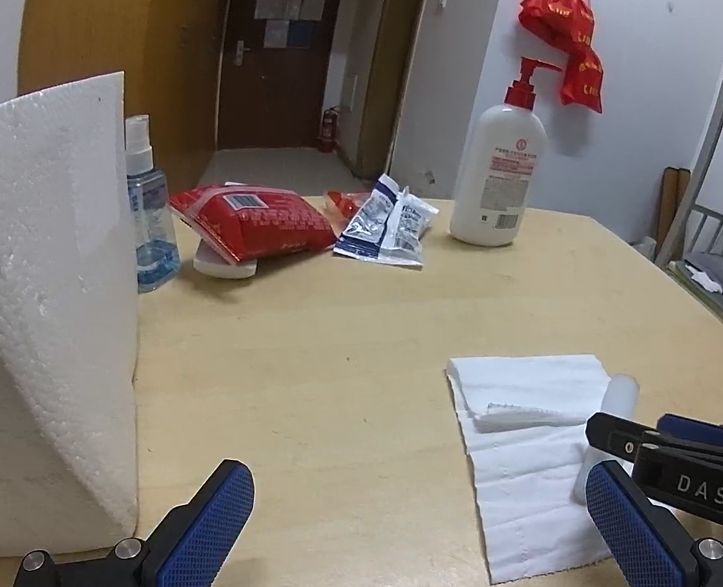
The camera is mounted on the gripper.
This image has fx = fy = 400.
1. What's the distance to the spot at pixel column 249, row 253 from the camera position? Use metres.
It's roughly 0.28 metres from the lens.
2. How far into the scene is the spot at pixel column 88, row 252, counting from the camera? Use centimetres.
Approximately 14 centimetres.
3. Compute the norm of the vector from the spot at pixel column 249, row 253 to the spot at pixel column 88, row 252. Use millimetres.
That's roughly 145 millimetres.
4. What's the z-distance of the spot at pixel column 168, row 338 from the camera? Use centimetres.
Depth: 23 centimetres.
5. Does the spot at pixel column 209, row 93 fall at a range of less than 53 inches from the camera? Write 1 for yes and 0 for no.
0
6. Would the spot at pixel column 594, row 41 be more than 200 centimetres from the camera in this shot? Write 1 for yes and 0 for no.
0
